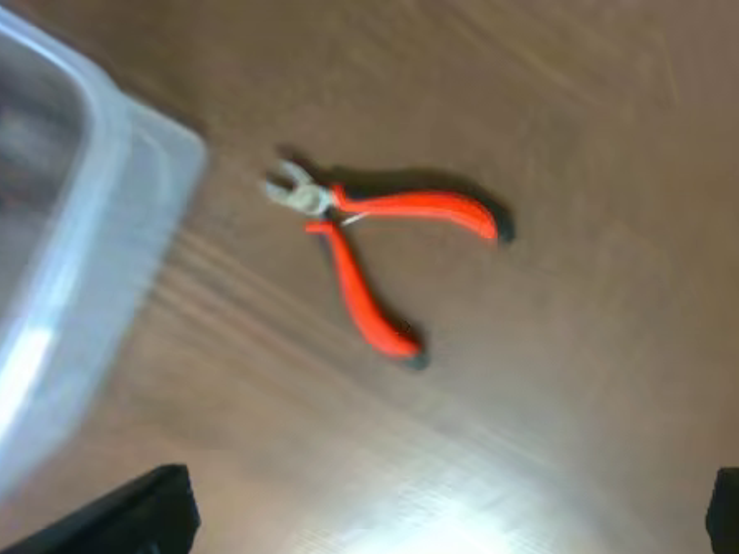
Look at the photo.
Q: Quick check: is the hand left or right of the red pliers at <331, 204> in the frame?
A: right
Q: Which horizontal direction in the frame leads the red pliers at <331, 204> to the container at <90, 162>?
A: left
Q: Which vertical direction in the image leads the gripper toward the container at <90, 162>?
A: up
